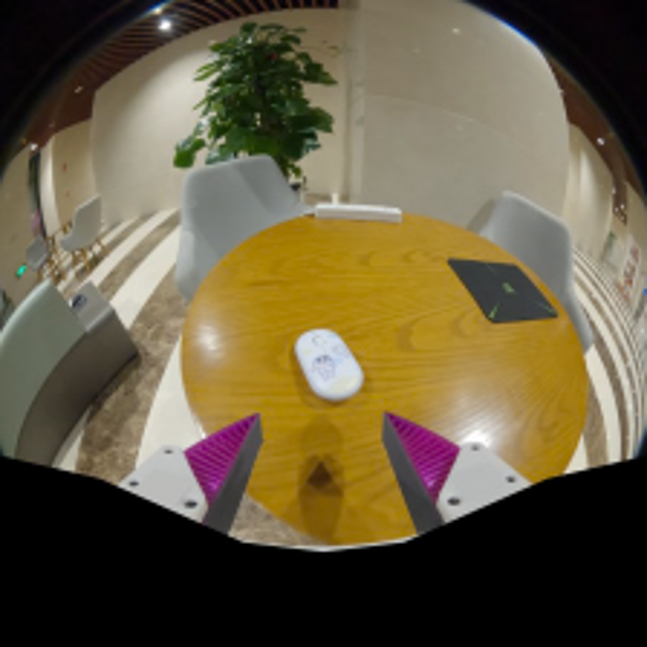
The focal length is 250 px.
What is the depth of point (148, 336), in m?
1.377
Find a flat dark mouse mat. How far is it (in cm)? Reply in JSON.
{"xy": [501, 290], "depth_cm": 41.9}
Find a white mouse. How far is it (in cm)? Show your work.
Pixel: (324, 362)
Edge pixels: (307, 377), (349, 352)
Size in the image = sqrt((349 - 307)^2 + (377 - 352)^2) = 49 px
True size ≈ 5.5 cm
Distance from the camera = focal length * true size / size in the image = 250 * 5.5 / 49 = 28.1 cm
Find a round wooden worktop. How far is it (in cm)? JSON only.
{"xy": [405, 353], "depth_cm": 31.5}
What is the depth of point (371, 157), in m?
0.882
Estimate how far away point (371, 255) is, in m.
0.494
